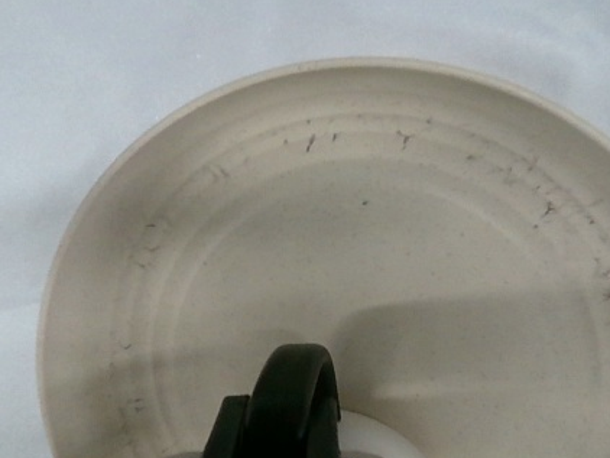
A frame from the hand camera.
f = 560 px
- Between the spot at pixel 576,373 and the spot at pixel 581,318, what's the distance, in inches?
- 0.8in
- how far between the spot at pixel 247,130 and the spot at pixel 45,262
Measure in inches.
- 3.9in
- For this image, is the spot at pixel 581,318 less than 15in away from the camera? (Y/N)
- Y
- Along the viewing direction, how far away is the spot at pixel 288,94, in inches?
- 7.0in
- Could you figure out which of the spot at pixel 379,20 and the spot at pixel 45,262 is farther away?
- The spot at pixel 45,262
